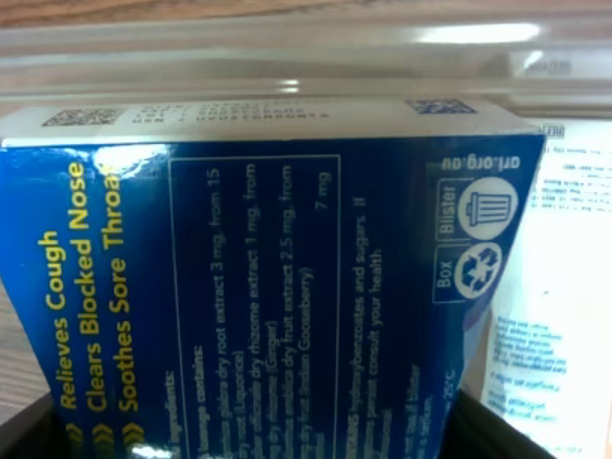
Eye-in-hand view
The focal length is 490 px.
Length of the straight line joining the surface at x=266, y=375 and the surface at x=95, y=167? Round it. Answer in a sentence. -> A string stretched from the surface at x=266, y=375 to the surface at x=95, y=167 would measure 0.04 metres.
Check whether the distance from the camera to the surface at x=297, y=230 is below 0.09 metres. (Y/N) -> Y
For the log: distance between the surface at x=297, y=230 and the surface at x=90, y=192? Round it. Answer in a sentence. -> A straight line from the surface at x=297, y=230 to the surface at x=90, y=192 would be 0.03 metres long.
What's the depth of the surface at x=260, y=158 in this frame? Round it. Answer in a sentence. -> Relative to the camera, the surface at x=260, y=158 sits at a depth of 0.06 metres.
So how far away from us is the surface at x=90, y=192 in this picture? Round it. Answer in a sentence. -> The surface at x=90, y=192 is at a depth of 0.06 metres.
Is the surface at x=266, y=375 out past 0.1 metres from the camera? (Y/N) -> N
